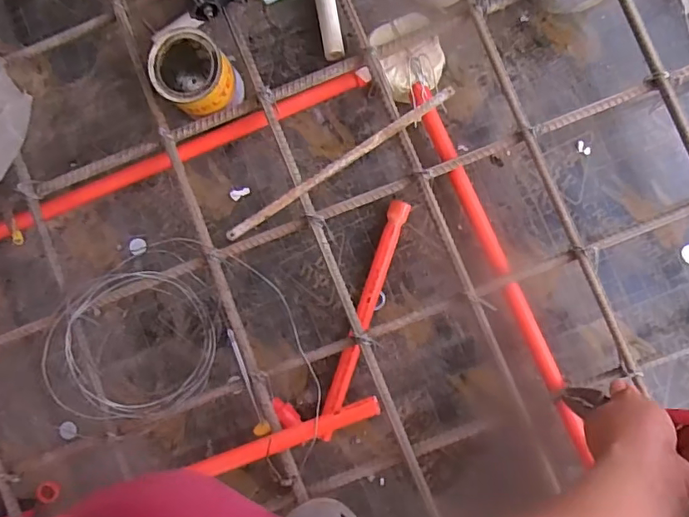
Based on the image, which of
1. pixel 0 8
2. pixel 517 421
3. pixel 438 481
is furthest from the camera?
pixel 0 8

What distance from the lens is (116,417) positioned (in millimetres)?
600

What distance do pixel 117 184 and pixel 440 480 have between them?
584 mm

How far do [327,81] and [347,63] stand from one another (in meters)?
0.03

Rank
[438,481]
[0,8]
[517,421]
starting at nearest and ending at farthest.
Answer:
[517,421], [438,481], [0,8]

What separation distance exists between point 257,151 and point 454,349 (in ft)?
1.19

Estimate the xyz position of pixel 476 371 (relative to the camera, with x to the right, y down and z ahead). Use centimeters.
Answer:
(16.7, 14.3, 65.4)

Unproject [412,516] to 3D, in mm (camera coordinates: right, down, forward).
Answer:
(86, 326, 650)

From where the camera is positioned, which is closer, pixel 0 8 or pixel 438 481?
pixel 438 481

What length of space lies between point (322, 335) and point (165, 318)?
206 millimetres

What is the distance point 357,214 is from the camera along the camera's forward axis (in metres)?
0.67

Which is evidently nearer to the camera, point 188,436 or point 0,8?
point 188,436

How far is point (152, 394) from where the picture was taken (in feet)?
2.21

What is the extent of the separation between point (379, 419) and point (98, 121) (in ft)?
1.78

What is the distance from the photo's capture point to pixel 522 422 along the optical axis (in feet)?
1.88

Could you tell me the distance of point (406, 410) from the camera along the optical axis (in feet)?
2.15

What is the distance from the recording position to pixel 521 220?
0.65 m

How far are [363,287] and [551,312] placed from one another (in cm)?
23.8

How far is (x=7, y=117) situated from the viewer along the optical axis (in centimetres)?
60.5

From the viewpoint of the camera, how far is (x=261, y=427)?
1.979 ft

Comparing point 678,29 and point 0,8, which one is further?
point 0,8

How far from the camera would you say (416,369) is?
2.141ft

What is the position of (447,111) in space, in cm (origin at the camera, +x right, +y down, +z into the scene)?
(13.2, -18.9, 66.9)
